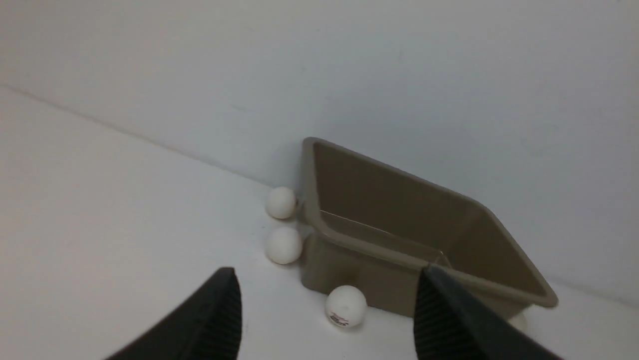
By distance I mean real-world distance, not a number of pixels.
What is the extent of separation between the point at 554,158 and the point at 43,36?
0.675 metres

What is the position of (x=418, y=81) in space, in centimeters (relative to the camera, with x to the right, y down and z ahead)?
(12.2, -13.2, 57.2)

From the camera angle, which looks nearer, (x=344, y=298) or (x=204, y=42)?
(x=344, y=298)

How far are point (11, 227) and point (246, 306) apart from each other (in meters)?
0.207

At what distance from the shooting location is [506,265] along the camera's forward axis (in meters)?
0.581

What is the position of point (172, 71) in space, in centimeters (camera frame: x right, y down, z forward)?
(-17.9, -13.7, 54.6)

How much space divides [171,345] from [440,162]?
0.591 m

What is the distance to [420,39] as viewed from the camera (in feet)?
1.787

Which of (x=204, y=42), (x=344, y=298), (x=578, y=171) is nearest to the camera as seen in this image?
(x=344, y=298)

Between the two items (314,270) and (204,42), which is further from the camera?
(204,42)

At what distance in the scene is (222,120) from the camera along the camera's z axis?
22.85 inches

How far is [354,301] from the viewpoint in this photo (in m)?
0.436

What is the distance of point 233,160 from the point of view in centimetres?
61.2

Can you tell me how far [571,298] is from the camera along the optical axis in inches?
31.23

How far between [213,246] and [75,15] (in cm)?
30.3

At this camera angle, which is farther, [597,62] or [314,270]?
[597,62]

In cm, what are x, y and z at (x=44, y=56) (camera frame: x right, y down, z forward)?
(-32.3, -15.1, 52.7)

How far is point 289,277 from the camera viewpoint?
1.601 ft

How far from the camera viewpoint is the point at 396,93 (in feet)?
1.894

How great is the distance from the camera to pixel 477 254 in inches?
24.99

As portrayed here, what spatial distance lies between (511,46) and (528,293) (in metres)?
0.299

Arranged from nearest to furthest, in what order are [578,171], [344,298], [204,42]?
[344,298], [204,42], [578,171]
